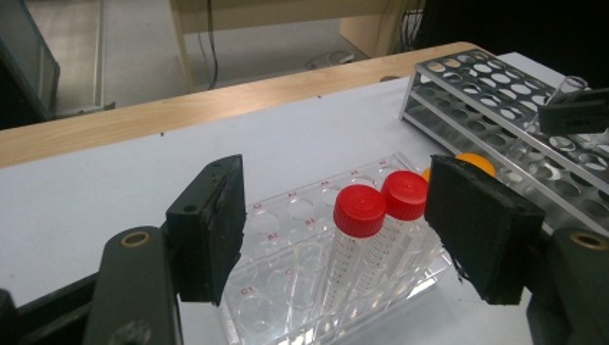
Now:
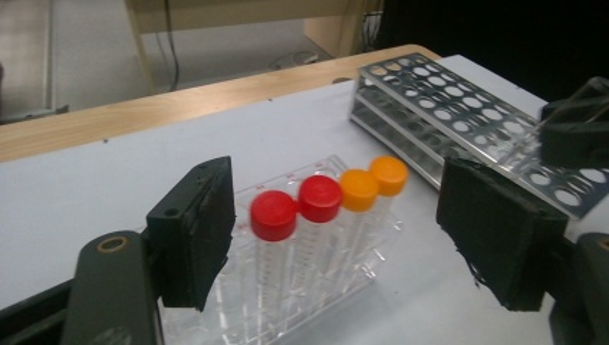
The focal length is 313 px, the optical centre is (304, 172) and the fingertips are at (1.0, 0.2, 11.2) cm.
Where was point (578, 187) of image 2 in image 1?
out of view
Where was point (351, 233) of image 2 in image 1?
[427, 234]
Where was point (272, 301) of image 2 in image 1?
[339, 300]
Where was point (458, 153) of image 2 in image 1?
[525, 154]
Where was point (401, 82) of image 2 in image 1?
[462, 79]
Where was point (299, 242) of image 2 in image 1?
[376, 240]
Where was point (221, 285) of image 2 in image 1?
[297, 280]
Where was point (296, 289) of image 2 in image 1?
[362, 290]
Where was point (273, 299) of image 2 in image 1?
[340, 298]
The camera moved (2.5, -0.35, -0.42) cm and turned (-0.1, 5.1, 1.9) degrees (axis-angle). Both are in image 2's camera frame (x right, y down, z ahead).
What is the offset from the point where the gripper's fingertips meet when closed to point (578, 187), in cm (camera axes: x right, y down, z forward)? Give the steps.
In image 1: out of view, so can't triangulate
Estimated depth ≈ 24.0 cm
Right of the camera ≈ 21.2 cm
Down from the camera ≈ 1.1 cm
Offset = (right, down, depth) − fingertips = (21.2, 1.1, 24.0) − (1.0, 0.2, 11.2) = (20.2, 0.9, 12.8) cm
Would the fingertips close on that exact spot? no
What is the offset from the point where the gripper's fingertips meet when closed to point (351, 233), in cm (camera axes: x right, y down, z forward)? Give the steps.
In image 1: (427, 234)
Lens distortion: small
Without the rotation = (427, 234) rotated by (0.1, -5.1, -1.9) degrees = (398, 228)
Parallax in x = 398 − 351 = 47 px
Pixels from centre = 398 − 304 = 94 px
Depth = (focal length × move right − pixels from centre × move ahead) ÷ parallax = (313 × 2.5 − 94 × (-0.42)) ÷ 47 = (782.5 − (-39.48)) ÷ 47 = 821.98 ÷ 47 = 17.5 cm
Right of the camera = (x − centre x) × depth ÷ focal length = (351 − 304) × 17.5 ÷ 313 = 2.6 cm
Down from the camera = (y − centre y) × depth ÷ focal length = (233 − 172) × 17.5 ÷ 313 = 3.4 cm
Offset = (right, down, depth) − fingertips = (2.6, 3.4, 17.5) − (1.0, 0.2, 11.2) = (1.6, 3.2, 6.3) cm
Would the fingertips close on that exact spot? no
